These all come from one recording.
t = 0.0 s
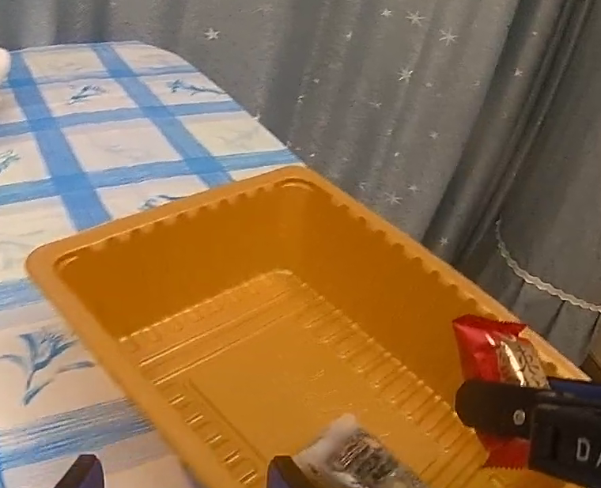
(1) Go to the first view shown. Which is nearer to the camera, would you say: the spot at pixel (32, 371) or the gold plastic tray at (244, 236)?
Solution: spot at pixel (32, 371)
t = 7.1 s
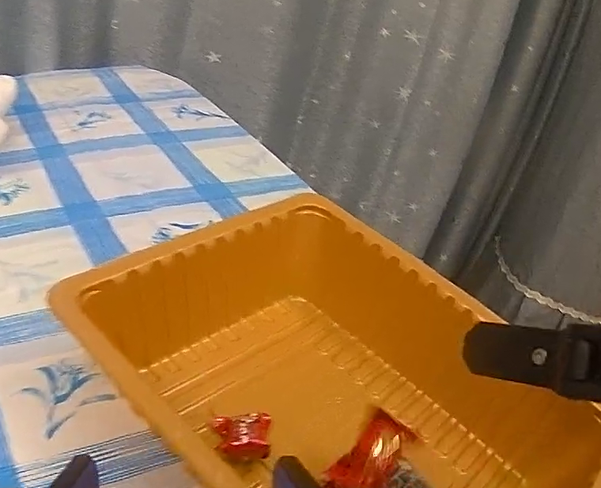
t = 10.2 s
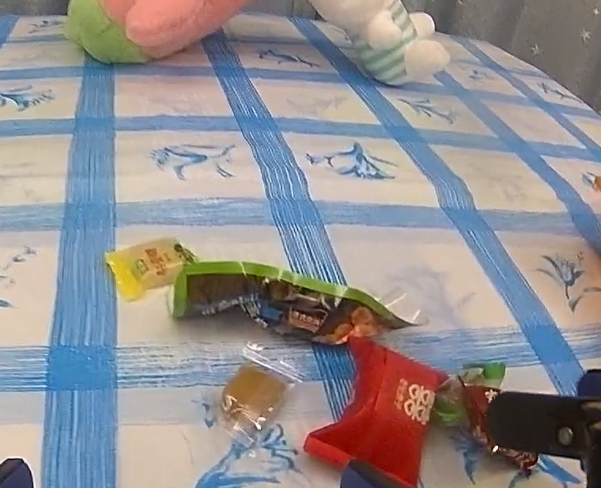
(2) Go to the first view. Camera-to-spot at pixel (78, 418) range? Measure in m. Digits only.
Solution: 0.281
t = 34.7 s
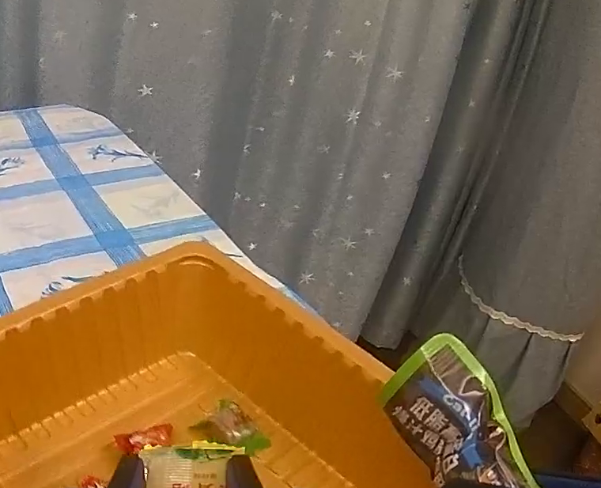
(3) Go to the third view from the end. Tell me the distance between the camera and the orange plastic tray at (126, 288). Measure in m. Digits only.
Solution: 0.306
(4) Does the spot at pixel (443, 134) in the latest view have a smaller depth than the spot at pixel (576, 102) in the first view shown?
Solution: No
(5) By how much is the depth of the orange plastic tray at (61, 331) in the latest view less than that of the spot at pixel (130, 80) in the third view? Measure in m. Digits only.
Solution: 0.161
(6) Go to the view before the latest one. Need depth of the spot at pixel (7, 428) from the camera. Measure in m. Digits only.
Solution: 0.197
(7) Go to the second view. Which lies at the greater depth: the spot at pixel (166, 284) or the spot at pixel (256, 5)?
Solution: spot at pixel (256, 5)
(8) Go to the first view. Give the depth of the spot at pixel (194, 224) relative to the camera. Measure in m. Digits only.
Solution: 0.349
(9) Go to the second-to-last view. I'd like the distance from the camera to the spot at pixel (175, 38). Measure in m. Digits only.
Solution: 0.441
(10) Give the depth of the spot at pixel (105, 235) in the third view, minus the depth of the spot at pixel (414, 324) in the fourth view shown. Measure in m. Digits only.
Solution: -1.335
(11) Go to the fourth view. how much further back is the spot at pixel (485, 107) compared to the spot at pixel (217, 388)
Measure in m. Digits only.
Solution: 0.909
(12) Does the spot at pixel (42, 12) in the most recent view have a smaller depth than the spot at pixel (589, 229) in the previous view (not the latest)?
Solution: No
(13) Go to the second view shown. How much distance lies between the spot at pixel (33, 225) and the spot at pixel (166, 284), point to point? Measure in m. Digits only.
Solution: 0.155
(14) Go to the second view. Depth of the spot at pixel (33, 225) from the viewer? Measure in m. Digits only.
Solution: 0.414
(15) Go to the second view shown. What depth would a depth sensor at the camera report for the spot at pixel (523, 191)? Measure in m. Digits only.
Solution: 1.354
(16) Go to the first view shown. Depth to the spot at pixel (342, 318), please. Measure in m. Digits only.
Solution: 0.397
